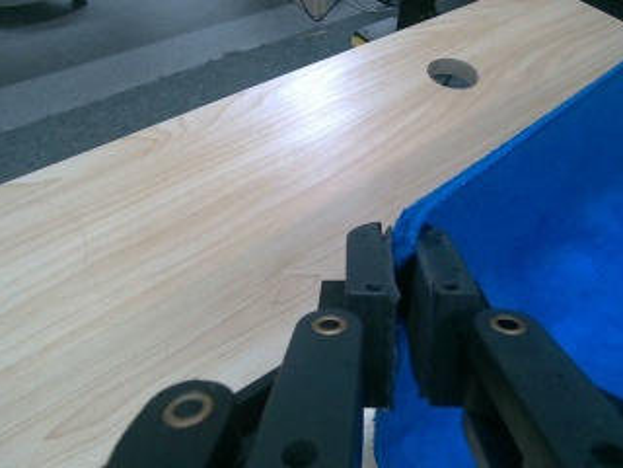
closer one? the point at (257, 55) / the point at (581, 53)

the point at (581, 53)

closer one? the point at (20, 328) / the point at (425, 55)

the point at (20, 328)

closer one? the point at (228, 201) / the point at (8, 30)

the point at (228, 201)

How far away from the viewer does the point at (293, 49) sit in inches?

approx. 57.3 inches

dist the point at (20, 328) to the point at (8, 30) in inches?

approx. 65.7 inches

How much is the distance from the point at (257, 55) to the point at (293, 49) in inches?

approx. 4.8 inches

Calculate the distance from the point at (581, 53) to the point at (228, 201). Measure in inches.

approx. 15.5 inches

